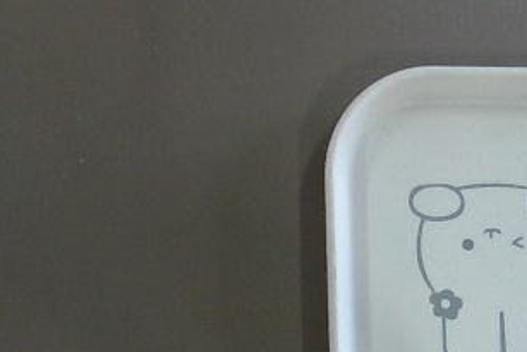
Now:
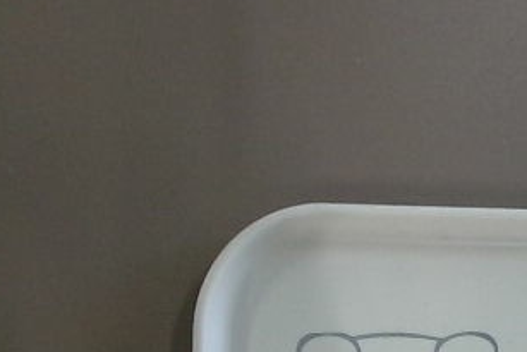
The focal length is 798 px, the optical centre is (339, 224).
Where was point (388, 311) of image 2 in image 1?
[486, 164]
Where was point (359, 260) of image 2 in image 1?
[459, 119]
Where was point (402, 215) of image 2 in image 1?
[496, 78]
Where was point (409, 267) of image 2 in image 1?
[502, 125]
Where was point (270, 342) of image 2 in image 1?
[385, 193]
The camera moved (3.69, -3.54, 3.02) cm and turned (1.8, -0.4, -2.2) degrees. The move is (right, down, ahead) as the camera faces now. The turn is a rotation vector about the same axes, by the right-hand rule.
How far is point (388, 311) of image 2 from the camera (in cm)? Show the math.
Match in image 1: (486, 164)
Lens distortion: small
With the camera's turn undone = (486, 164) rotated by (-1.8, 0.4, 2.2) degrees = (493, 195)
Shift in y = 195 - 311 = -116 px
Pixels from centre = 195 - 224 = -29 px
Depth = (focal length * move down - pixels from centre * move ahead) / shift = (798 * (-3.54) - (-29) * 3.02) / (-116) = (-2824.92 - (-87.58)) / (-116) = -2737.34 / (-116) = 23.6 cm
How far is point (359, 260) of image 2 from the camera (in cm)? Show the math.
Match in image 1: (459, 119)
Lens distortion: small
With the camera's turn undone = (459, 119) rotated by (-1.8, 0.4, 2.2) degrees = (468, 149)
Shift in y = 149 - 260 = -111 px
Pixels from centre = 149 - 224 = -75 px
Depth = (focal length * move down - pixels from centre * move ahead) / shift = (798 * (-3.54) - (-75) * 3.02) / (-111) = (-2824.92 - (-226.5)) / (-111) = -2598.42 / (-111) = 23.4 cm
